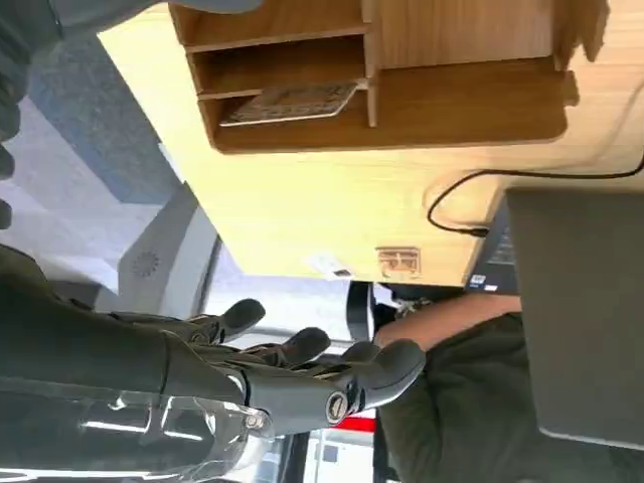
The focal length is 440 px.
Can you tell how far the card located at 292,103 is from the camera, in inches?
approximately 8 inches
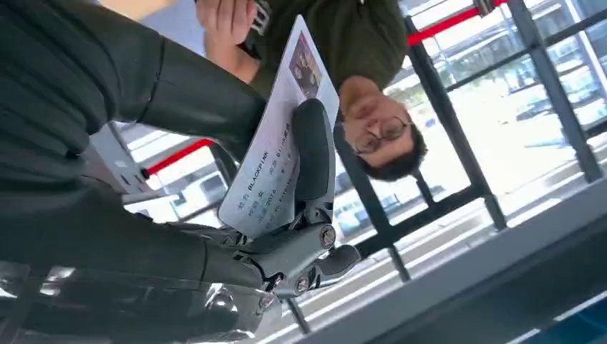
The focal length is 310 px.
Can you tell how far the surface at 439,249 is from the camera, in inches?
approximately 134 inches
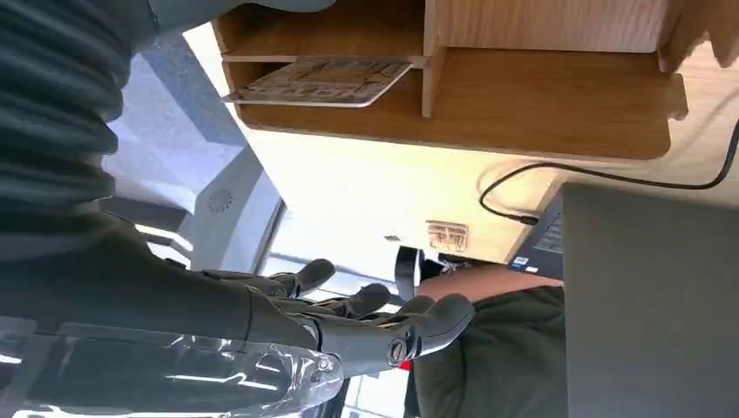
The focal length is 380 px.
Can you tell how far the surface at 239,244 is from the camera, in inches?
approximately 50 inches
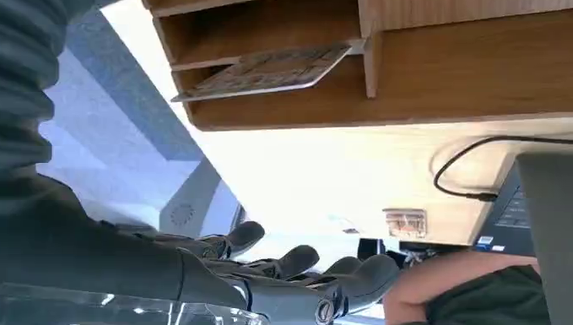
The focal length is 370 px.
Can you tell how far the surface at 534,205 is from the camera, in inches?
approximately 12 inches
